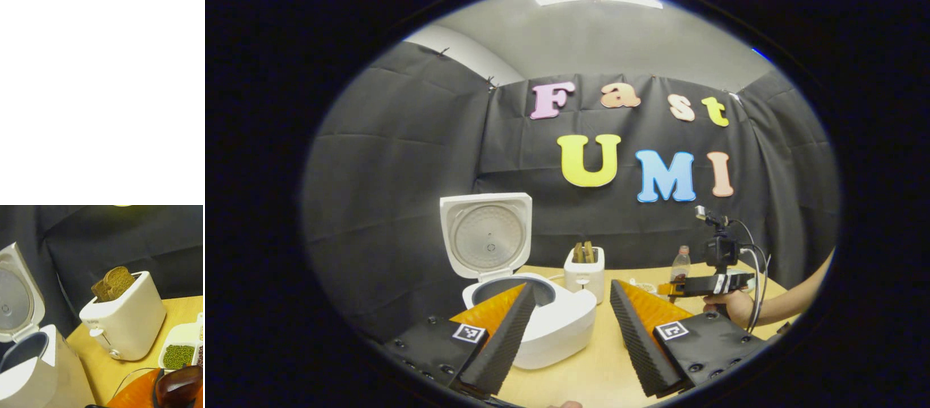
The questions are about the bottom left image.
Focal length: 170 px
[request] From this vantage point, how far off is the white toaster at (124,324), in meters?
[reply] 0.348 meters
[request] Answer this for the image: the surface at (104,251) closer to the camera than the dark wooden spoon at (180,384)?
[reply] no
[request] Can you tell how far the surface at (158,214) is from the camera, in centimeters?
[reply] 53.4 centimeters
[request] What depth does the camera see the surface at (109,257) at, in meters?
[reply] 0.747 meters
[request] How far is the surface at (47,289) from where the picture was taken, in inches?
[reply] 36.0 inches
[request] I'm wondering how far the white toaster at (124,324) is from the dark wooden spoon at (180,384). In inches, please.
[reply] 10.6 inches
